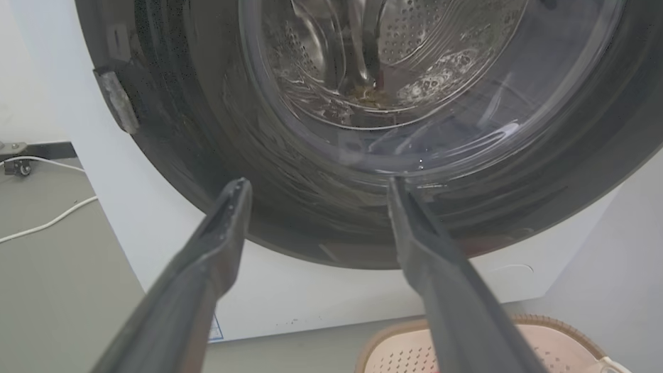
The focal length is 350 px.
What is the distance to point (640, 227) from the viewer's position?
799 millimetres

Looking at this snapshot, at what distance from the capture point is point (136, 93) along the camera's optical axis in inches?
9.96

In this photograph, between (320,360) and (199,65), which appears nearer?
(199,65)

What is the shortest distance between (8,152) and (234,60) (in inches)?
41.49

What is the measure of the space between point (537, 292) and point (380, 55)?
0.520m

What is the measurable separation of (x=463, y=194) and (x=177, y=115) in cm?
29.5

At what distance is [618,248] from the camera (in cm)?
75.6

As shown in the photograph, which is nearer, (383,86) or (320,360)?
(383,86)

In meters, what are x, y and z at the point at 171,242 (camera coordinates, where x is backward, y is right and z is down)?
(-0.403, -0.185, 0.065)

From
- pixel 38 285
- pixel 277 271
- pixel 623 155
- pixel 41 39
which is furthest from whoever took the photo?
pixel 38 285

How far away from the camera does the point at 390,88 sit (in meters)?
0.370

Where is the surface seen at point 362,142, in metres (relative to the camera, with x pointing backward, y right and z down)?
(-0.376, 0.034, -0.049)

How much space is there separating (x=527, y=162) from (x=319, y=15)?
0.852 ft

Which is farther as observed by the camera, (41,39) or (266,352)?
(266,352)

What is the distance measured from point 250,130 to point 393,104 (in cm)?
16.2

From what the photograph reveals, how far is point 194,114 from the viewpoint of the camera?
278 millimetres

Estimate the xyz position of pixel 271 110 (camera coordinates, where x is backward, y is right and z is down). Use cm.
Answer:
(-31.3, -5.5, -6.9)

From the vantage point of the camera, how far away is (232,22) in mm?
255

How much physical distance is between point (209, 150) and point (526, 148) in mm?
316

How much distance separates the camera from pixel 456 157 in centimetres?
38.1

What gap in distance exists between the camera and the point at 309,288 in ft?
1.661

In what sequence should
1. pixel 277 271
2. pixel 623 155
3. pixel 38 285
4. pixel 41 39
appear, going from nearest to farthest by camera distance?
1. pixel 41 39
2. pixel 623 155
3. pixel 277 271
4. pixel 38 285

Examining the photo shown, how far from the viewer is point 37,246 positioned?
760 mm
